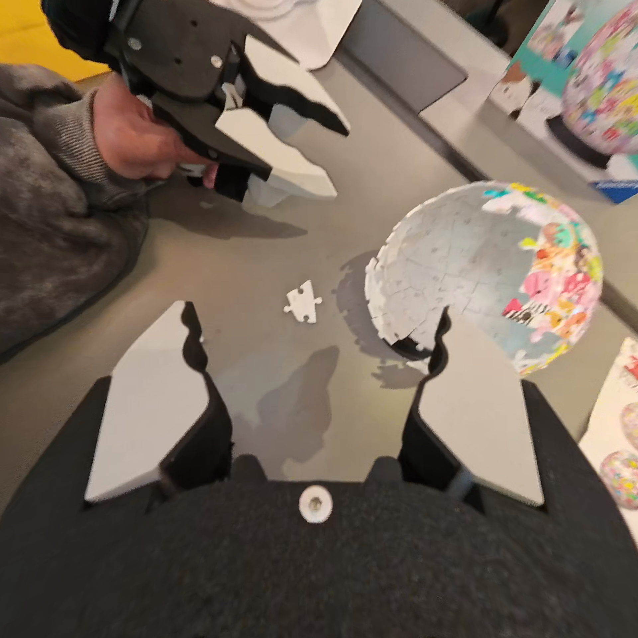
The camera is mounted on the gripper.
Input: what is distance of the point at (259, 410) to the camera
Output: 22.4cm, roughly.
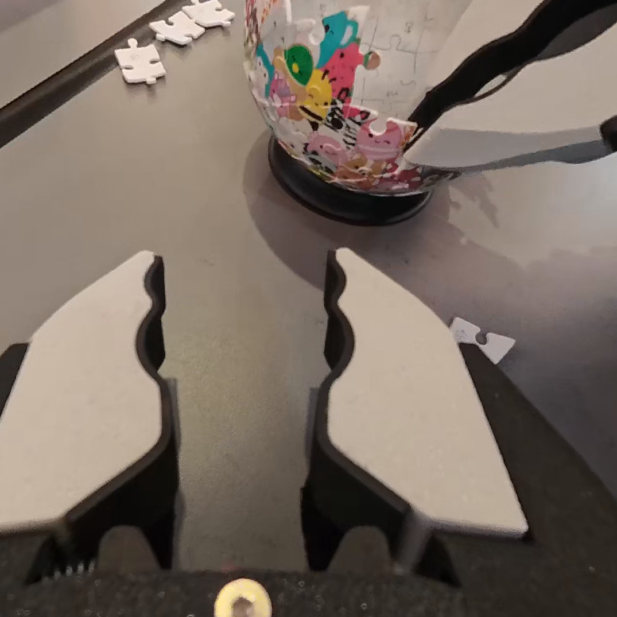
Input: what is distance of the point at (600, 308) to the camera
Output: 23.5cm, roughly.
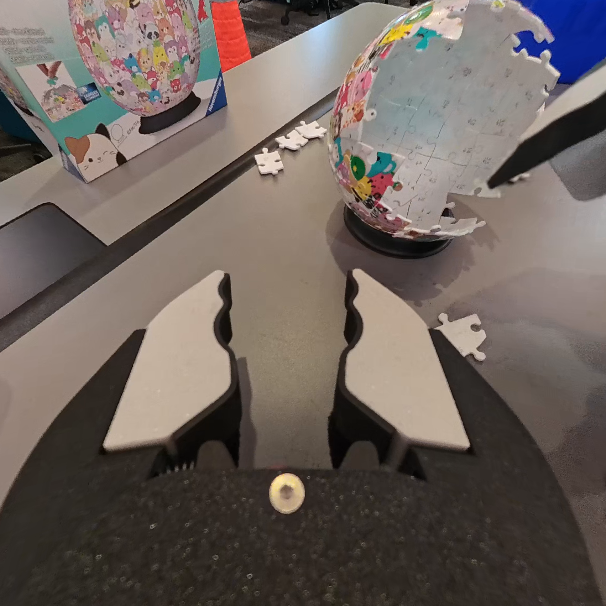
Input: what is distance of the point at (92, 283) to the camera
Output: 20.4cm, roughly.
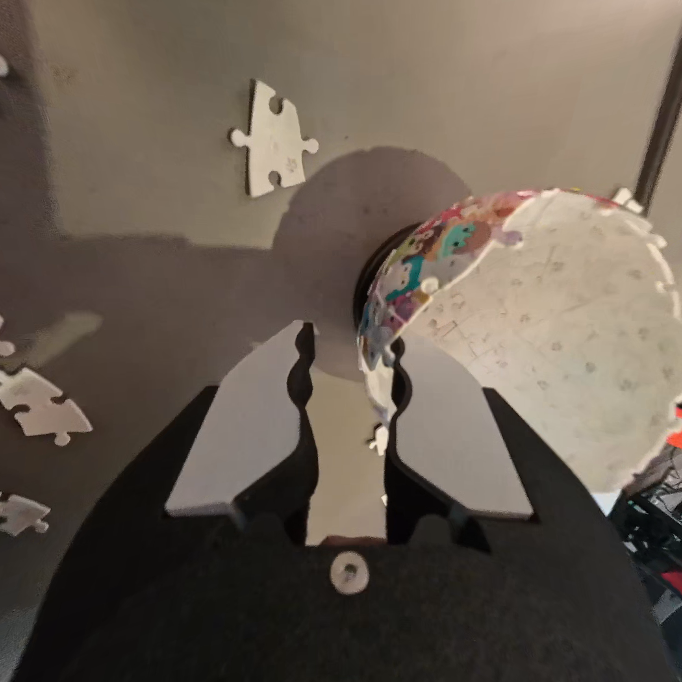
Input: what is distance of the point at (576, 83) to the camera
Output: 17.1cm, roughly.
